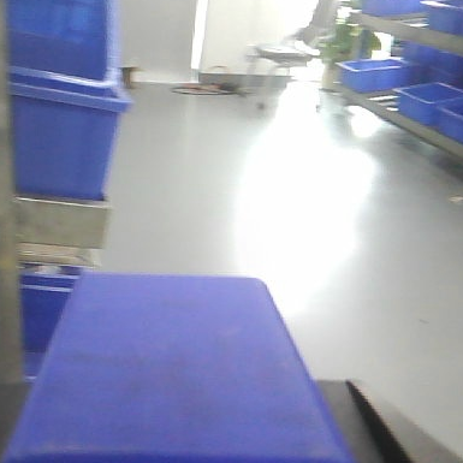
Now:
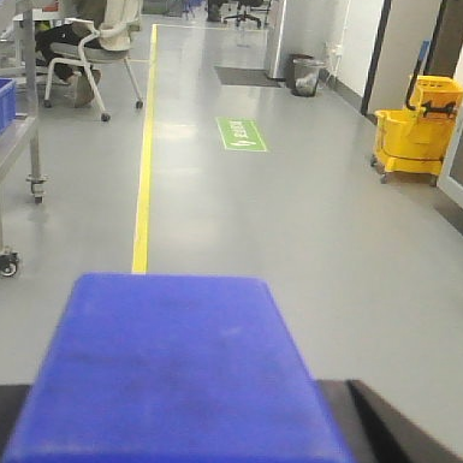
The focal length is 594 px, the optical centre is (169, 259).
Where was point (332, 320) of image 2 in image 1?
[422, 297]
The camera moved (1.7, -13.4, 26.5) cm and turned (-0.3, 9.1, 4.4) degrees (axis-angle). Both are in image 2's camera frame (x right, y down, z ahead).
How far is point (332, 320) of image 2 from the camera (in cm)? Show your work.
Same point in image 1: (422, 297)
Lens distortion: small
With the camera's turn undone = (422, 297) rotated by (0.3, -9.1, -4.4) degrees = (319, 277)
Disparity in y = 277 - 320 = -43 px
Pixels from centre = 277 - 259 = 18 px
Depth = (focal length · move down - pixels from centre · move ahead) / disparity = (594 · (-13.4) - 18 · 26.5) / (-43) = (-7959.6 - 477) / (-43) = -8436.6 / (-43) = 196.2 cm
